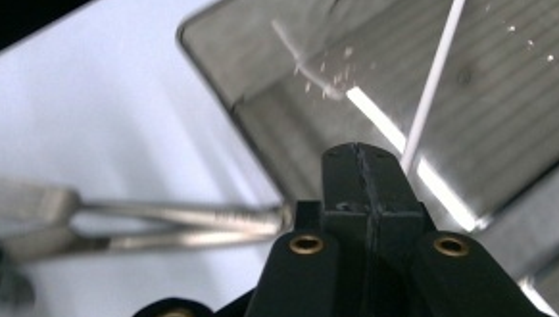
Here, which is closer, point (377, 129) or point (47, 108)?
point (377, 129)

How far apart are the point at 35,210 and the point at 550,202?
0.989ft

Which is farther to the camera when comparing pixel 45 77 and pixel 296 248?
pixel 45 77

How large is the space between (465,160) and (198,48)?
0.16 meters

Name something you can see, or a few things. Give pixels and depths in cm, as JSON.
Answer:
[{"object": "chopstick", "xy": [437, 58], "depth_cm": 25.1}]

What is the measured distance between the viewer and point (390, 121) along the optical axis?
0.797ft

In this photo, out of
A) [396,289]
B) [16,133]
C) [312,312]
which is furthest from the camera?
[16,133]

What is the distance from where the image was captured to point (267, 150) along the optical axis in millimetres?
256

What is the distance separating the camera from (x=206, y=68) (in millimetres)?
231

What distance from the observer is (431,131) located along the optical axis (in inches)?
9.22

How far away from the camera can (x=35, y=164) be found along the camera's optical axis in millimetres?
294

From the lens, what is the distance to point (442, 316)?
0.190 feet

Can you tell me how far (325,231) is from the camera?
0.08 meters

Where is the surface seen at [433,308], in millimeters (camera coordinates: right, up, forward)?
(23, -22, 61)

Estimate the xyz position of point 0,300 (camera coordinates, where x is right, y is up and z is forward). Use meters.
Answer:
(-0.096, -0.049, 0.153)

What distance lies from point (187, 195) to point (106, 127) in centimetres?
8.3

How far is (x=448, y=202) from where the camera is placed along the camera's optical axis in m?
0.22

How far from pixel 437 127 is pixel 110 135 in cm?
21.1
